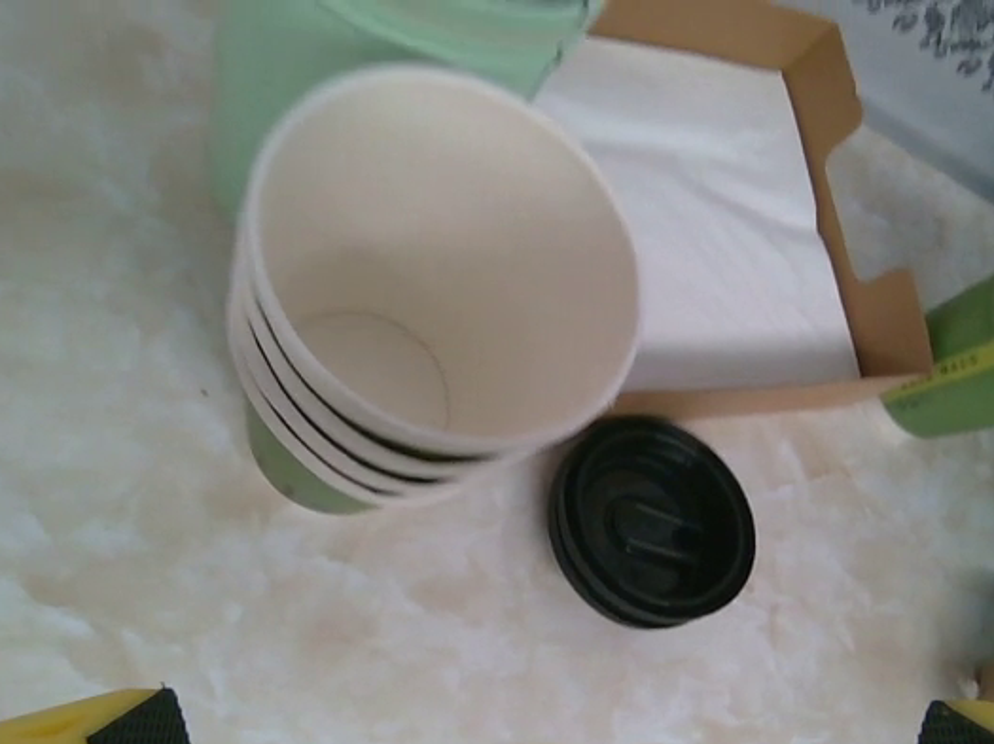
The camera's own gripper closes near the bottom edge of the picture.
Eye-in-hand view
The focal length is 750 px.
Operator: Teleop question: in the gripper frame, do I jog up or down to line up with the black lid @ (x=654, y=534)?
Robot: Down
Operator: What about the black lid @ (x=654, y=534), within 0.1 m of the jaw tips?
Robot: No
